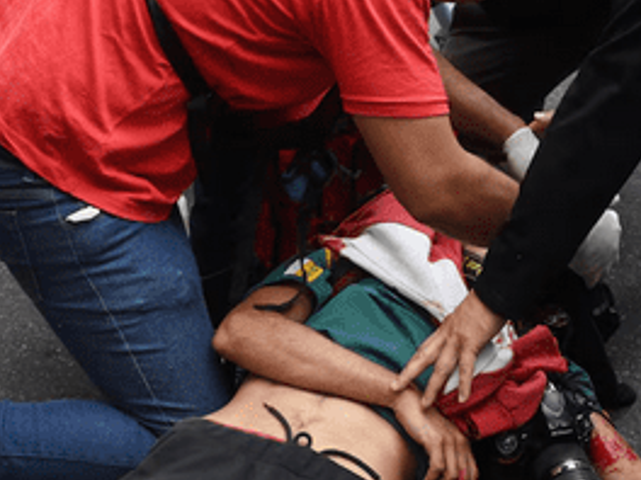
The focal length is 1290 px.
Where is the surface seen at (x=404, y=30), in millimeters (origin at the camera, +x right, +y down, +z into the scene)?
(132, -332, 2041)

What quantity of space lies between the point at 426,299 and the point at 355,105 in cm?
39

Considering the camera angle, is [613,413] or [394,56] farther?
[613,413]

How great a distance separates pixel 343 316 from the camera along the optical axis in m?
2.28

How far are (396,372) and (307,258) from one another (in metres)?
0.30

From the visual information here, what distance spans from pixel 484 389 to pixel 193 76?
737mm

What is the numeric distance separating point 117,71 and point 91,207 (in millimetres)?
247

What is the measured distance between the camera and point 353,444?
6.86 ft

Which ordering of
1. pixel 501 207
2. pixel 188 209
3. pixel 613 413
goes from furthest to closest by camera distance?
pixel 188 209
pixel 613 413
pixel 501 207

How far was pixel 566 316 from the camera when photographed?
2472 mm

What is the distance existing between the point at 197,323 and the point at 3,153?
449mm

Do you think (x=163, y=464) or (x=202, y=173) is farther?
(x=202, y=173)

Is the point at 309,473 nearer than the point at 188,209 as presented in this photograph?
Yes

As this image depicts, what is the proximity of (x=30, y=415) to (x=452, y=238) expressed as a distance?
80 cm

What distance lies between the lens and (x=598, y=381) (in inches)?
100

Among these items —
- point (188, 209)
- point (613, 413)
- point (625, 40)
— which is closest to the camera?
point (625, 40)

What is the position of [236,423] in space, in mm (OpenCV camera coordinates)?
(-131, 294, 2120)

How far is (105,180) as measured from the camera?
2320 mm

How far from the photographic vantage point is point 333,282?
2.38m

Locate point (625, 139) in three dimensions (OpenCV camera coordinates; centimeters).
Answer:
(44, -14, 181)

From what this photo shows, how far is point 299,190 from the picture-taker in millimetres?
2608

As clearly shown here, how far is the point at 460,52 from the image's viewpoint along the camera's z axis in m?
3.22

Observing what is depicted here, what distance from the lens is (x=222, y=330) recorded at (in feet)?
7.61
